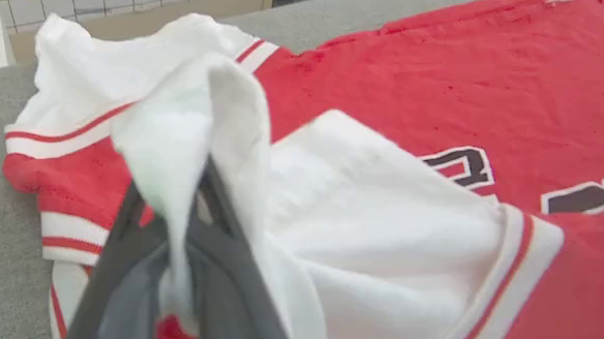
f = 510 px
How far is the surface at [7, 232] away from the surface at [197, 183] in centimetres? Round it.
15 centimetres

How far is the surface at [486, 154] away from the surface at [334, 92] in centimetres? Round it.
7 centimetres

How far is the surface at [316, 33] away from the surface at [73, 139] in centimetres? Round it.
18 centimetres

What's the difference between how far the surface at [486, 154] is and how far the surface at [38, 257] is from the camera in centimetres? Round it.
8 centimetres

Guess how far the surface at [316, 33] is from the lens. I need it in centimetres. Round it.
33 centimetres

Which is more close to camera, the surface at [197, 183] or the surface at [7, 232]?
The surface at [197, 183]

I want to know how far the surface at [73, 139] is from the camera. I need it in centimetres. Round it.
22 centimetres

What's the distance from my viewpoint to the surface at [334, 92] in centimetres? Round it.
28 centimetres

